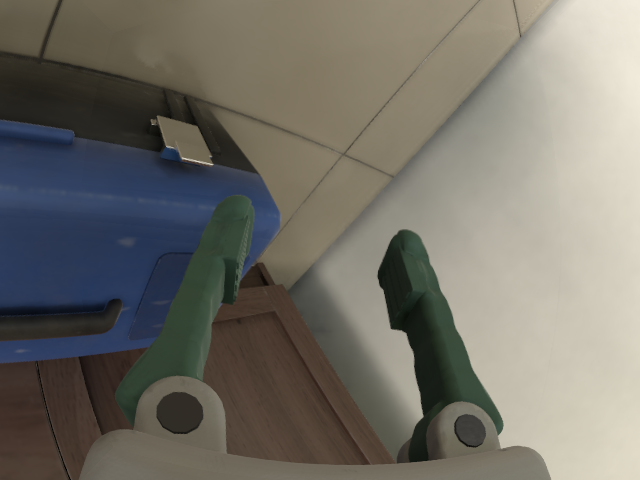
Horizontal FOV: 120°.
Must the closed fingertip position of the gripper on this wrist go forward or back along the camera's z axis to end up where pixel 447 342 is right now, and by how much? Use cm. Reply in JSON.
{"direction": "back", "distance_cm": 5.1}

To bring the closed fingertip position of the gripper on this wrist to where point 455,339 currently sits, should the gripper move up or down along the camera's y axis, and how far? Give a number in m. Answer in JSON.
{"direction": "down", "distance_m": 0.030}

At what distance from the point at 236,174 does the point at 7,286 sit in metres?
0.186

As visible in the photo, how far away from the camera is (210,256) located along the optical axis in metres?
0.093

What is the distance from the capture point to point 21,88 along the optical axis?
0.393ft

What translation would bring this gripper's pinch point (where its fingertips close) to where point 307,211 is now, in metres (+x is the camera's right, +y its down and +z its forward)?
(-0.024, -0.056, 0.453)

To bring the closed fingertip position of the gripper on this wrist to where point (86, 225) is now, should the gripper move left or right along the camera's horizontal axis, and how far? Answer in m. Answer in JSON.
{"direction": "left", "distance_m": 0.122}

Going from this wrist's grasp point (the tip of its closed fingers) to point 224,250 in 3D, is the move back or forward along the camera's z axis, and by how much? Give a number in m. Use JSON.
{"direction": "back", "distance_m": 0.039}

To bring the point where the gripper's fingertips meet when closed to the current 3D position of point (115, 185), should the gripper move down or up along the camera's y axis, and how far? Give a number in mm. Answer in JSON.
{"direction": "up", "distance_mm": 31}

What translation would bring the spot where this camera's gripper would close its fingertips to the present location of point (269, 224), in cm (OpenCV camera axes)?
(-3.8, -1.3, 9.1)

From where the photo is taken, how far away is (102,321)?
0.550 feet

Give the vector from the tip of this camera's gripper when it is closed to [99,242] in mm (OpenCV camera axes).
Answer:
(-124, 0, 5)

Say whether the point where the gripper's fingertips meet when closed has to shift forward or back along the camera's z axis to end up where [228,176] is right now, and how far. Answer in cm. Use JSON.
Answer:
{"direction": "forward", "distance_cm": 8.4}

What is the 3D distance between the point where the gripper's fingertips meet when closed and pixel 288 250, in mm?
542

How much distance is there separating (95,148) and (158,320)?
158 millimetres

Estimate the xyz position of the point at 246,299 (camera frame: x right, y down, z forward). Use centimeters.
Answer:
(-12.9, 10.4, 51.9)

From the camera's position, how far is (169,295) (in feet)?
0.716

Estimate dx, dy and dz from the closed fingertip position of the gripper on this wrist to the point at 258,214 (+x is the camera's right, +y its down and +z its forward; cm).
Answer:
(-4.4, -2.0, 8.2)

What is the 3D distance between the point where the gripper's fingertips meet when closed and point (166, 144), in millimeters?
120

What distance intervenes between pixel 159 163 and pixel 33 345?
0.612ft
